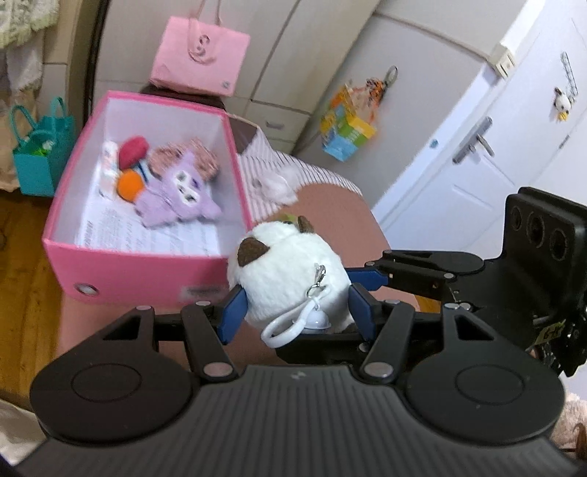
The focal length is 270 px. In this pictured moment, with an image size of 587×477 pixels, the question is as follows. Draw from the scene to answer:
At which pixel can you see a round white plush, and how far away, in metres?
(285, 271), 0.145 metres

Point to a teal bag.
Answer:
[43, 161]

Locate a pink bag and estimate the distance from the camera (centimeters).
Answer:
[200,58], 77.8 centimeters

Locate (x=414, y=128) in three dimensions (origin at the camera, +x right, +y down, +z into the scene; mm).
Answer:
(394, -332, 815)

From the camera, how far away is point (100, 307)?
0.235 metres

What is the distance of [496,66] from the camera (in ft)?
1.746

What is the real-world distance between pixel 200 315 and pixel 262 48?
1144 mm

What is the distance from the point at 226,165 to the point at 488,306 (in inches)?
13.33

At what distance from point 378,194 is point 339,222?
0.457 meters

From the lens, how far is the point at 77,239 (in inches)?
9.92

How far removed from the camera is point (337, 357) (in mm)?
118

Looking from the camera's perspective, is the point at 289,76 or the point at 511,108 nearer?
the point at 511,108

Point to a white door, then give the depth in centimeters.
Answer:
[476, 154], 85.0 centimeters

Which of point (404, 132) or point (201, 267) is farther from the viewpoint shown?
point (404, 132)

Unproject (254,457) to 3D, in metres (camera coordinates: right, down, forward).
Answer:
(-0.007, 0.038, 0.033)

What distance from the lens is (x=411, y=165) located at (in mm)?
838

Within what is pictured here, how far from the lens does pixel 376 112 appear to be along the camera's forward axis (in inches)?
37.56

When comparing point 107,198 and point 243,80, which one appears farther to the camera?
point 243,80

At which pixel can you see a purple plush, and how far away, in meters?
[180,195], 0.325 meters

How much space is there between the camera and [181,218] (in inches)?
13.13

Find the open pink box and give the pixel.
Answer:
(146,271)

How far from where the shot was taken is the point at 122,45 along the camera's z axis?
679mm

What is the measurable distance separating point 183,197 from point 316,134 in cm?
111.4
